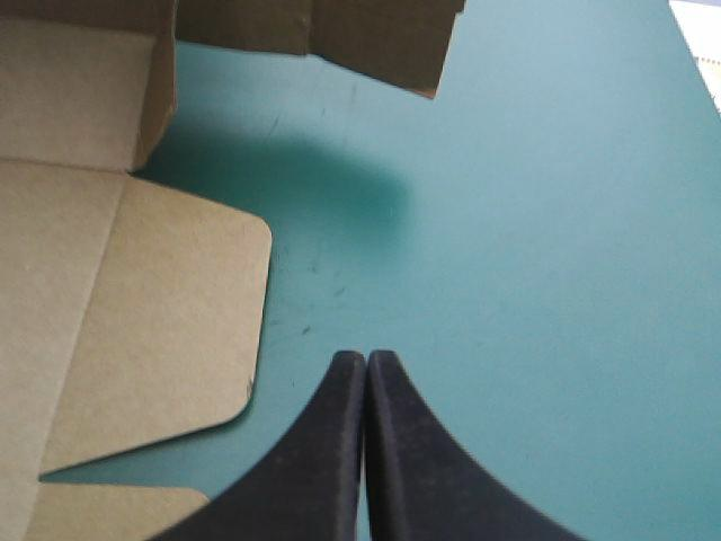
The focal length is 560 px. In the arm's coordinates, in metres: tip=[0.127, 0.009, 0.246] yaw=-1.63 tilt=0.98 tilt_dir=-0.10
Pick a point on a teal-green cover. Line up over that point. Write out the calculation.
Teal-green cover: pixel (541, 225)
Where the gripper would land: (331, 518)
Gap right in the picture ~ 0.130 m
Gap up in the picture ~ 0.179 m
Picture right, in the arm's axes = (cos(yaw), sin(yaw)) = (cos(-1.63), sin(-1.63)) = (-0.059, -0.998)
Picture up, in the arm's axes = (-sin(yaw), cos(yaw)) = (0.998, -0.059)
Move = gap right * picture right + gap up * picture up = 0.130 * (-0.059, -0.998) + 0.179 * (0.998, -0.059) = (0.171, -0.140) m
New position = tip + move = (0.127, 0.009) + (0.171, -0.140) = (0.298, -0.131) m
Distance to move = sqrt(0.171**2 + (-0.140)**2) = 0.221 m
Lined up before moving (within 0.02 m)? 0.221 >= 0.02, so no
